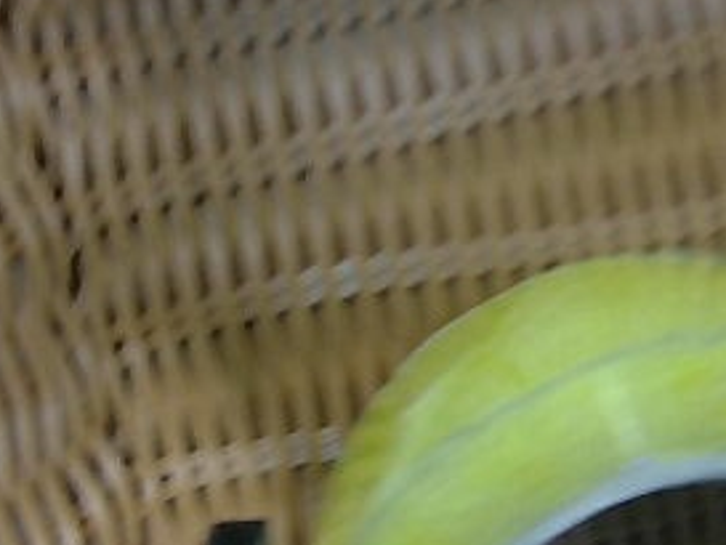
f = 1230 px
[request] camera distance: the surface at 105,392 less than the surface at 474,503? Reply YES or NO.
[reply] NO
